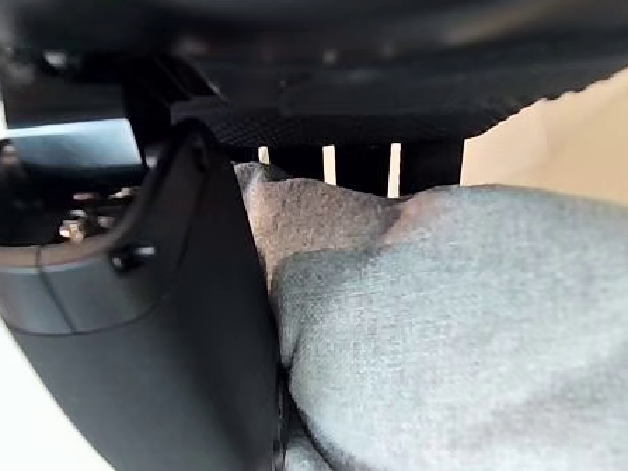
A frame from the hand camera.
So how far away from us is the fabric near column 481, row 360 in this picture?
69 millimetres, roughly.
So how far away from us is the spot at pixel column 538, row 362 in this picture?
66 millimetres, roughly.
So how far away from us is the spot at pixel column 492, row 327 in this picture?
70 millimetres, roughly.
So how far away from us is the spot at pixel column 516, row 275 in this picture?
70 millimetres, roughly.
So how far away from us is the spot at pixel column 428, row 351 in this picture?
73 millimetres, roughly.
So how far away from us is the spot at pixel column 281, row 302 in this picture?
84 millimetres, roughly.
